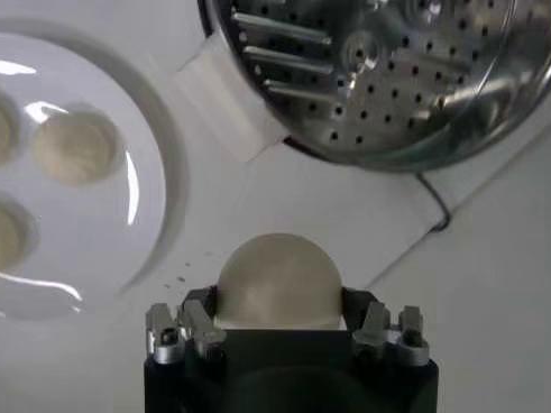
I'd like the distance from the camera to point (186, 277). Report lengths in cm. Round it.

About 50 centimetres

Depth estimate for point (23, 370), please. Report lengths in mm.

About 482 millimetres

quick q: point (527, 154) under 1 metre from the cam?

Yes

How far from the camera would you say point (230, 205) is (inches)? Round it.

About 19 inches

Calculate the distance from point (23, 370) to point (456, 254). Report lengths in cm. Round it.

About 65 centimetres

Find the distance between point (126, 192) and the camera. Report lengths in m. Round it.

About 0.44 metres

